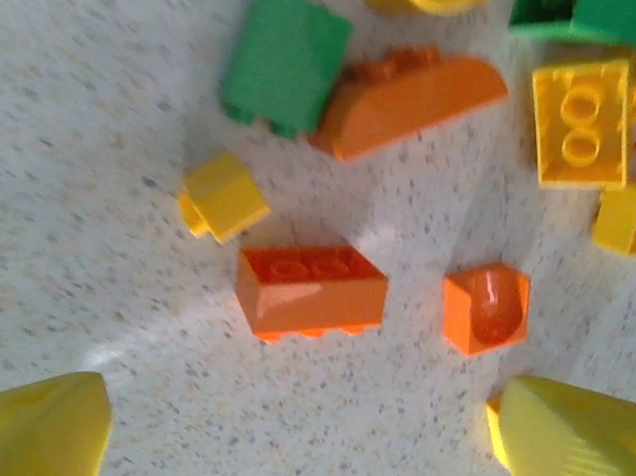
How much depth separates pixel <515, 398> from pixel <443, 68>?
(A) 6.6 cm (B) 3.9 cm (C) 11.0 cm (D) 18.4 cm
A
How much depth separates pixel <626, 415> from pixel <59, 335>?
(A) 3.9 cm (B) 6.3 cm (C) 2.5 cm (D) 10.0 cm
D
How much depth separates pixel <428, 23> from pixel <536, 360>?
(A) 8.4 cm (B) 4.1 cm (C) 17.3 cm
A
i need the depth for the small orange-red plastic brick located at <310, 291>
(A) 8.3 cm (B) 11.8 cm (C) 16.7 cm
C
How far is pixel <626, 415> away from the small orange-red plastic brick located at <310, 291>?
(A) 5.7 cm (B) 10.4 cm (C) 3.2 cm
B
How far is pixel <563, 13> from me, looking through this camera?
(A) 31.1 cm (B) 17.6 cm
B
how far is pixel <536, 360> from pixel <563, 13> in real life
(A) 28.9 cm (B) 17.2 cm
B
